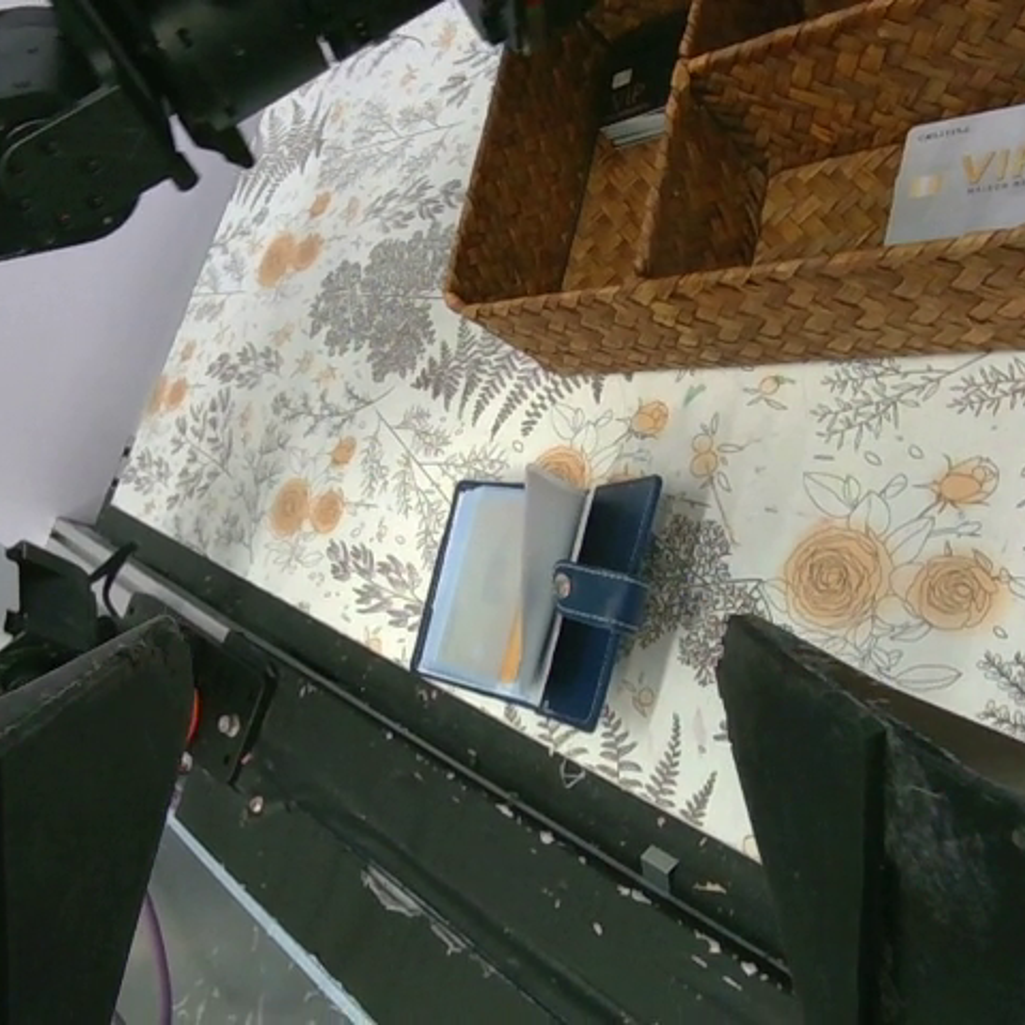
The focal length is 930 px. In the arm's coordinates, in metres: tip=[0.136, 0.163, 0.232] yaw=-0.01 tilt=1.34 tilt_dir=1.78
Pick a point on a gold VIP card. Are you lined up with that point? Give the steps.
Gold VIP card: pixel (1000, 165)
Spot straight below the gripper: (930, 766)
Error right in the image ≈ 0.066 m
Error up in the image ≈ 0.203 m
Image right, in the arm's axes = (cos(yaw), sin(yaw)) = (cos(-0.01), sin(-0.01)) = (1.000, -0.010)
Image up, in the arm's axes = (-sin(yaw), cos(yaw)) = (0.010, 1.000)
Move = error right × image right + error up × image up = 0.066 × (1.000, -0.010) + 0.203 × (0.010, 1.000) = (0.068, 0.202) m
Target = tip + move = (0.136, 0.163) + (0.068, 0.202) = (0.204, 0.365) m
Length of the move = √(0.068² + 0.202²) = 0.213 m
Lined up (within 0.02 m)? 0.213 ≥ 0.02, so no
